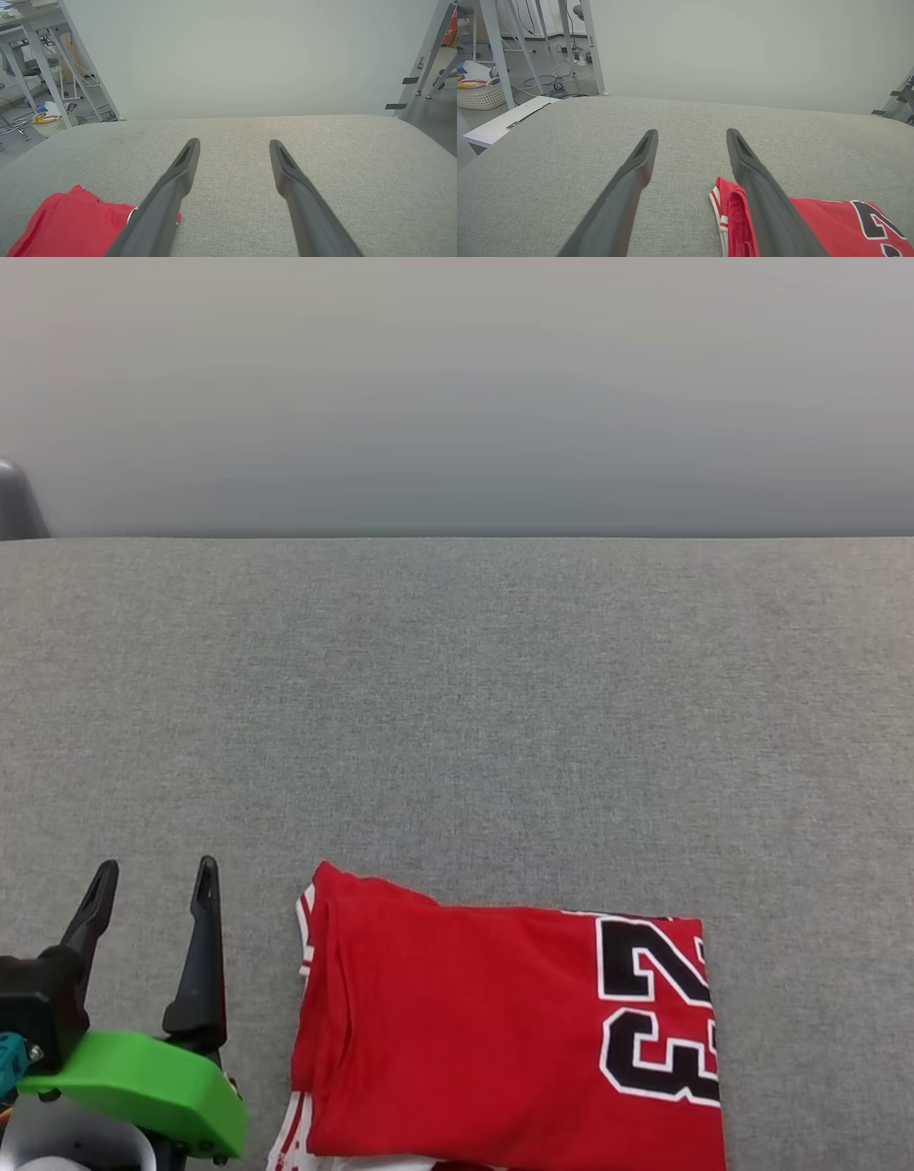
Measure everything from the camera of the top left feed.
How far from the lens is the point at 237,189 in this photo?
0.931ft

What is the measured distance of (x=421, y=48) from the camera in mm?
486

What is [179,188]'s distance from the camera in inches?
3.01

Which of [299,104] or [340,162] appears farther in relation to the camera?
[299,104]

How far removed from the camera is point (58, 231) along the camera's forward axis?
0.22m

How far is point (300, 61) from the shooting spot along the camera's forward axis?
57.6 cm

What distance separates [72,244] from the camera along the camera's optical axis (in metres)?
0.21

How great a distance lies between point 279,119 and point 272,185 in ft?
0.75

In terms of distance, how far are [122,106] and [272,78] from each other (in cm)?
71.7

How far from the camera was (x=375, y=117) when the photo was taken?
1.457 feet

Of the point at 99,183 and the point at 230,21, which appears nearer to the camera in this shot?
the point at 99,183

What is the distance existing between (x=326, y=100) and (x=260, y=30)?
0.34m

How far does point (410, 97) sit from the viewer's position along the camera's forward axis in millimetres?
572

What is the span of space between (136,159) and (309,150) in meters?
0.36

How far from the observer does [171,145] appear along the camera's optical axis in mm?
407

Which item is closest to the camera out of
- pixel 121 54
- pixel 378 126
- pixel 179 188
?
pixel 179 188

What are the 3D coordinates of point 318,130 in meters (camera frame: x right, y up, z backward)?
(0.208, -0.007, -0.403)

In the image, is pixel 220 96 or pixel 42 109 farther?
pixel 42 109

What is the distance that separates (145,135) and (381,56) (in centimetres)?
73.2

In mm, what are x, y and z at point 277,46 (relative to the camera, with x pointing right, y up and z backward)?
(160, 263, -563)

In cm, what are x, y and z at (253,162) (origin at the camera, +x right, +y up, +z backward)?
(4.7, -6.7, -32.8)

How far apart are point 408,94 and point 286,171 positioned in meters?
0.77

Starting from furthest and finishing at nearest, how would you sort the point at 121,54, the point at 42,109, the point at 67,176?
the point at 42,109, the point at 121,54, the point at 67,176
